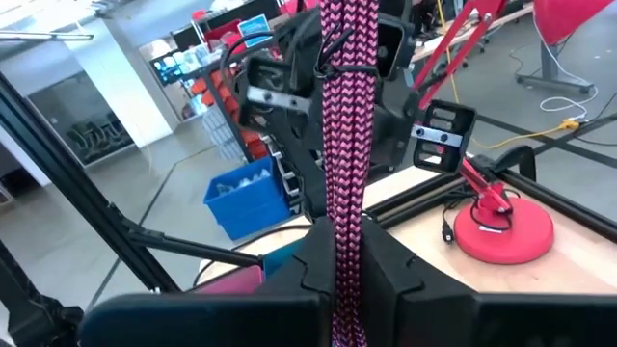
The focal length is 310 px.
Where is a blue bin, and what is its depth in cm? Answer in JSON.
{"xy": [249, 208], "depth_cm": 228.7}
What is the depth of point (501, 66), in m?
3.28
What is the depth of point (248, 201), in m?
2.26
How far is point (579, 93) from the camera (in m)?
2.29
